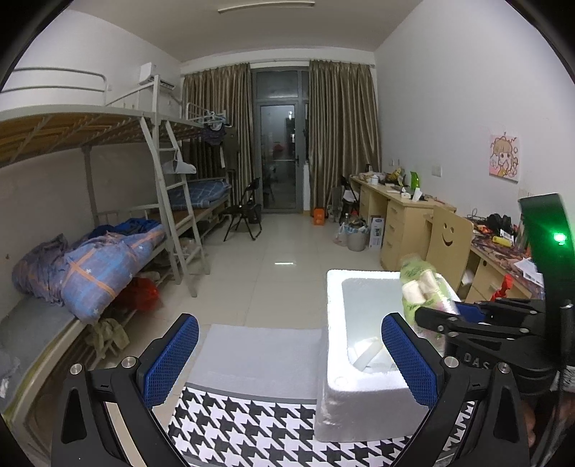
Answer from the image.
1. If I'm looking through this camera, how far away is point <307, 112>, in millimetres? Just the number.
3166
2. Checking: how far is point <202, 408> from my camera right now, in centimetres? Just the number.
24.5
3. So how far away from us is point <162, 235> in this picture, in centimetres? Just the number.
154.5
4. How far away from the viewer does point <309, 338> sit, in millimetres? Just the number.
385
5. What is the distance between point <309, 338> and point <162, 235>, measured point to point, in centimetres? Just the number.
157.8
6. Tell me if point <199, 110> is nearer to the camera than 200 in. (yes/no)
Yes.
